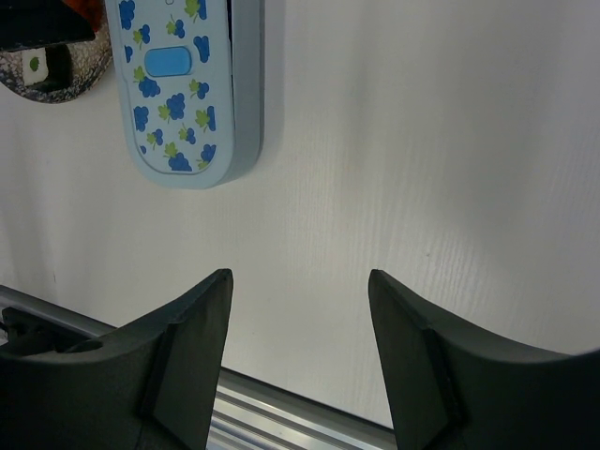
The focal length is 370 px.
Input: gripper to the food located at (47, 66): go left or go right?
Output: left
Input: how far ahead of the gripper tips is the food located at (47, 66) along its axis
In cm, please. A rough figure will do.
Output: 26
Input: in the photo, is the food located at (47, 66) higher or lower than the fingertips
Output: higher
